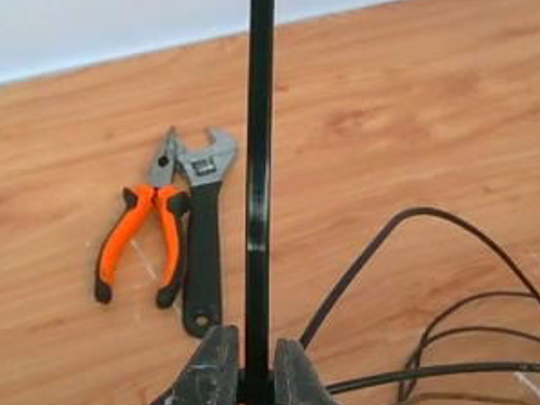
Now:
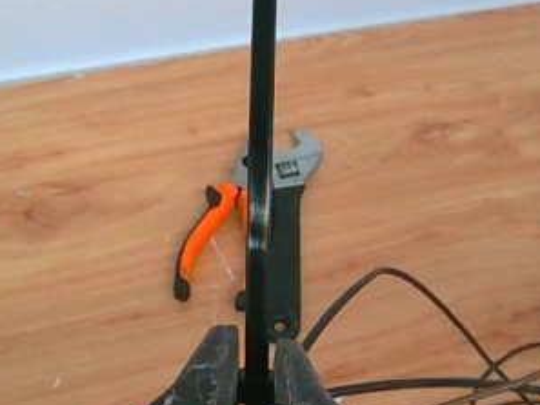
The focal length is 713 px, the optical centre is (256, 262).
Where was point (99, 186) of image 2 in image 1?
[16, 197]
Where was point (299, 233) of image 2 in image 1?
[217, 228]
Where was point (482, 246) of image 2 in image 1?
[397, 227]
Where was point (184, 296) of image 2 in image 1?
[106, 299]
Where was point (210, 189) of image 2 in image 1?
[126, 192]
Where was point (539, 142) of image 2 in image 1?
[449, 124]
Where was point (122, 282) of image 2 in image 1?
[43, 290]
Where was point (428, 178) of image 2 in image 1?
[343, 166]
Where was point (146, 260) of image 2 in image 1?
[66, 266]
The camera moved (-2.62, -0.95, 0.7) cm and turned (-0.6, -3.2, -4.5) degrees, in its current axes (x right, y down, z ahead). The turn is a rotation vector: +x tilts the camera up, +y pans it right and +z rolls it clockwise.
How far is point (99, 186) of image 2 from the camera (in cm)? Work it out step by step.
In image 1: (16, 197)
Lens distortion: small
With the camera's turn undone = (16, 197) rotated by (0.6, 3.2, 4.5) degrees = (65, 174)
Disparity in x = 65 - 99 = -34 px
Pixels from centre = 65 - 256 = -191 px
Depth = (focal length * move right - pixels from centre * move ahead) / disparity = (713 * (-2.62) - (-191) * 0.7) / (-34) = (-1868.06 - (-133.7)) / (-34) = -1734.36 / (-34) = 51.0 cm
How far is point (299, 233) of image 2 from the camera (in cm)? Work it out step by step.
In image 1: (217, 228)
Lens distortion: small
With the camera's turn undone = (217, 228) rotated by (0.6, 3.2, 4.5) degrees = (260, 219)
Disparity in x = 260 - 299 = -39 px
Pixels from centre = 260 - 256 = 4 px
Depth = (focal length * move right - pixels from centre * move ahead) / disparity = (713 * (-2.62) - 4 * 0.7) / (-39) = (-1868.06 - 2.8) / (-39) = -1870.86 / (-39) = 48.0 cm
